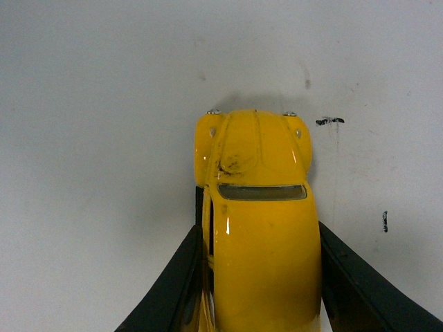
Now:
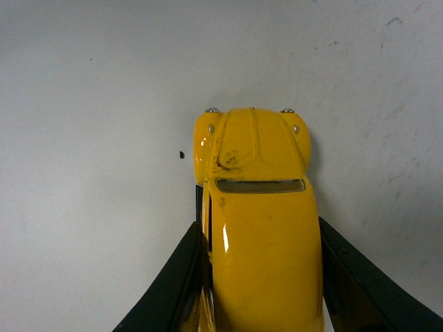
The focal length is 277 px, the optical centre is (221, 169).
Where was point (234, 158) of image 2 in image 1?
moved
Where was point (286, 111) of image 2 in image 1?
moved
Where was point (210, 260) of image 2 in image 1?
moved
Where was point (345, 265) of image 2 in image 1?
on the gripper
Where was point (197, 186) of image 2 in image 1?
moved
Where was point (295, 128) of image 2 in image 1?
moved
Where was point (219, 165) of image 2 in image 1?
moved
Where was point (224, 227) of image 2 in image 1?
moved
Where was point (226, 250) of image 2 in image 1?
moved
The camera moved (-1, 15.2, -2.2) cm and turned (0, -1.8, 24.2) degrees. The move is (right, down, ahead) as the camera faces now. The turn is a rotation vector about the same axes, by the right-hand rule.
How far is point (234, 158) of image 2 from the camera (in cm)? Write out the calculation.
In image 1: it moved, so can't triangulate
Depth by eye ~ 9.7 cm
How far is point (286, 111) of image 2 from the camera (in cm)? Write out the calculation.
In image 1: it moved, so can't triangulate
Depth by eye ~ 11.6 cm
